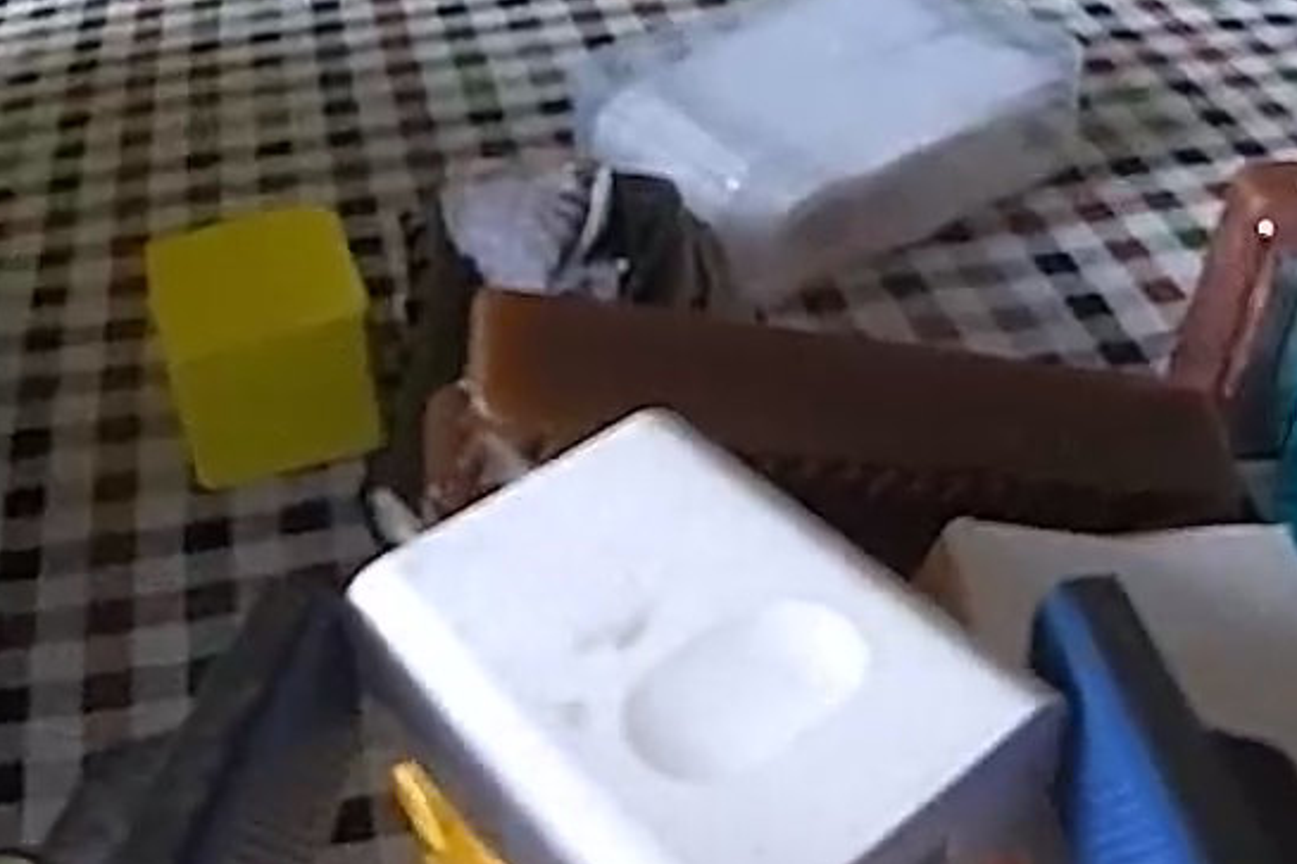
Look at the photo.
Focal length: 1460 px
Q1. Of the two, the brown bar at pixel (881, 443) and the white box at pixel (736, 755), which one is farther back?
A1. the brown bar

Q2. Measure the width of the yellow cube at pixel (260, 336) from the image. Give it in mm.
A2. That'd be about 28 mm.

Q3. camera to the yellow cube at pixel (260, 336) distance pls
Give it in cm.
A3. Around 18.5 cm.

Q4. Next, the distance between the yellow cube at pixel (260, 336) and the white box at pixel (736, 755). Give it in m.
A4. They're about 0.107 m apart.

